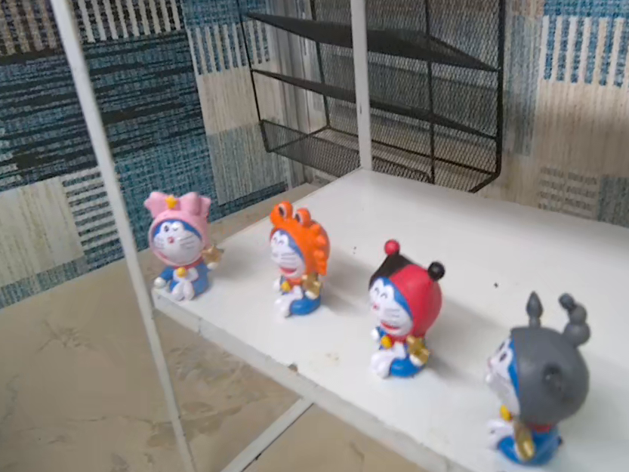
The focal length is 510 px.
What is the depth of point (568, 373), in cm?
14.7
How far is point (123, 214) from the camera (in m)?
0.256
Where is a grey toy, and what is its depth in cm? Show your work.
Position in the image: (536, 377)
Opposite edges: (486, 377), (587, 380)
Size in the image = sqrt((587 - 486)**2 + (380 - 377)**2) = 101 px
Actual size ~ 2.9 cm
Depth = focal length * actual size / size in the image = 510 * 2.9 / 101 = 14.6 cm
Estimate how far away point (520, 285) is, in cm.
25.8
